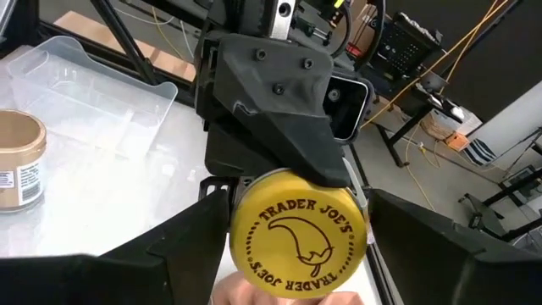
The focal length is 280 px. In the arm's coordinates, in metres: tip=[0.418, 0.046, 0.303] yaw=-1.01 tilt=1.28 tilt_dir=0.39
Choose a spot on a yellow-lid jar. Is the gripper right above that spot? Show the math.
Yellow-lid jar: at (298, 235)
Where the gripper would land: (303, 200)
Error right in the image ~ -0.004 m
Error up in the image ~ -0.018 m
Image right, in the arm's axes = (cos(yaw), sin(yaw)) = (cos(-1.01), sin(-1.01)) = (0.532, -0.847)
Image up, in the arm's axes = (-sin(yaw), cos(yaw)) = (0.847, 0.532)
Move = error right * image right + error up * image up = -0.004 * (0.532, -0.847) + (-0.018) * (0.847, 0.532) = (-0.017, -0.006) m
Target = tip + move = (0.418, 0.046) + (-0.017, -0.006) = (0.401, 0.040) m
Length of the move = sqrt((-0.017)**2 + (-0.006)**2) = 0.018 m
Lined up (within 0.02 m)? 0.018 < 0.02, so yes
